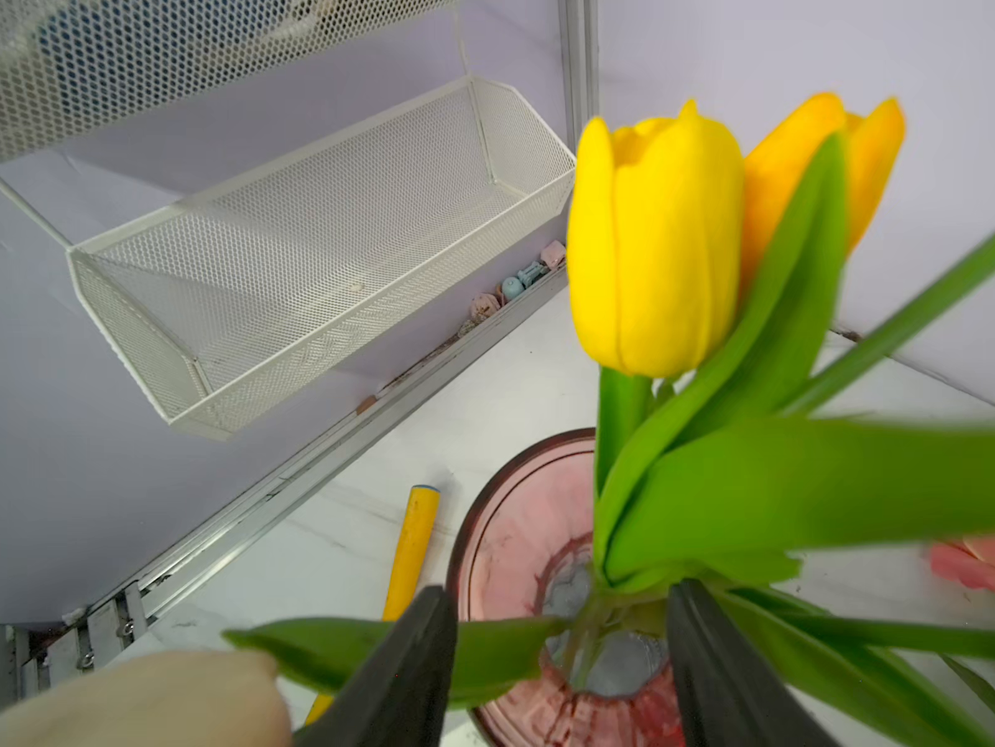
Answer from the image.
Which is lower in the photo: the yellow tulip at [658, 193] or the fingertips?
The fingertips are lower in the photo.
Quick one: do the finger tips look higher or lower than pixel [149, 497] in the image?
In the image, the finger tips appear lower than pixel [149, 497].
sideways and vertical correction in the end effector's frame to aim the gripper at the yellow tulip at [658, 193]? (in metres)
Shift 0.015 m to the right and 0.081 m up.
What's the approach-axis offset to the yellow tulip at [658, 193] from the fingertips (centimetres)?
0.5 cm forward.
